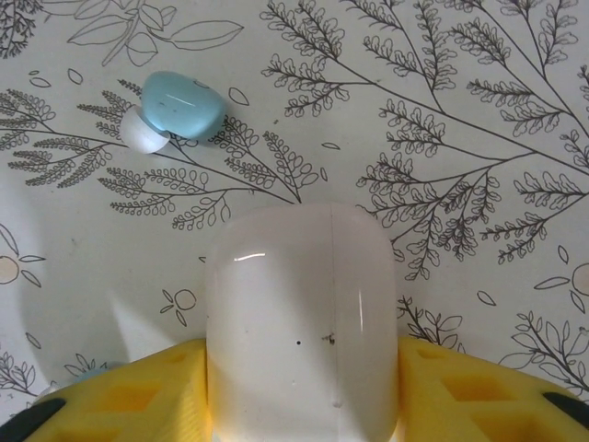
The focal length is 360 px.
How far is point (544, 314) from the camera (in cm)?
9.5
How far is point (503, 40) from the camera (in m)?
0.099
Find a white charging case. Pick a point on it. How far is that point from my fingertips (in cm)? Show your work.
Where the fingertips would meet: at (301, 357), depth: about 9.3 cm
White charging case: at (301, 299), depth: about 7.8 cm
Forward = object depth - fingertip depth = 7.8 - 9.3 = -1.5 cm
Right of the fingertips: about 0.0 cm
Down from the fingertips: about -1.8 cm
Total distance = sqrt(forward^2 + right^2 + down^2) = sqrt((-1.5)^2 + 0.0^2 + (-1.8)^2) = 2.3 cm
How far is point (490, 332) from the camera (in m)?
0.095
